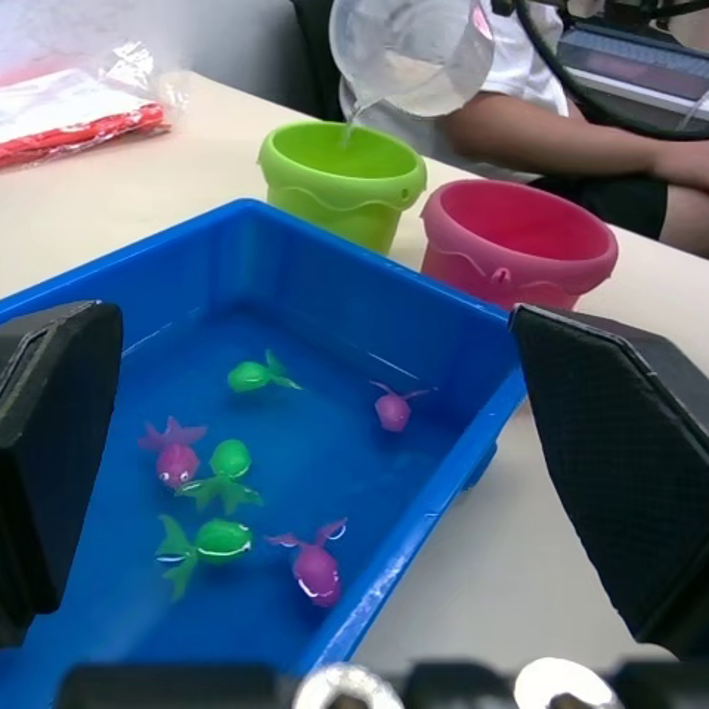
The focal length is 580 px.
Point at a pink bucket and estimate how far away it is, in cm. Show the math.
Pixel: (513, 265)
Endpoints: (423, 216), (606, 277)
Size in the image = sqrt((606 - 423)**2 + (277 - 216)**2) = 193 px
True size ~ 10.5 cm
Distance from the camera = focal length * true size / size in the image = 580 * 10.5 / 193 = 31.6 cm
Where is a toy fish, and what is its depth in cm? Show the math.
Pixel: (316, 567)
Endpoints: (310, 544), (325, 606)
Size in the image = sqrt((325 - 310)**2 + (606 - 544)**2) = 64 px
True size ~ 2.4 cm
Distance from the camera = focal length * true size / size in the image = 580 * 2.4 / 64 = 21.8 cm
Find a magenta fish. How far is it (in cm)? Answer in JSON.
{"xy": [176, 466], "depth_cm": 25.7}
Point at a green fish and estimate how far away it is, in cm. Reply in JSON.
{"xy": [251, 375], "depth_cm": 31.8}
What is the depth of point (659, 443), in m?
0.063
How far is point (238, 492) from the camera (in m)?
0.258
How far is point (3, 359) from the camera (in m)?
0.067
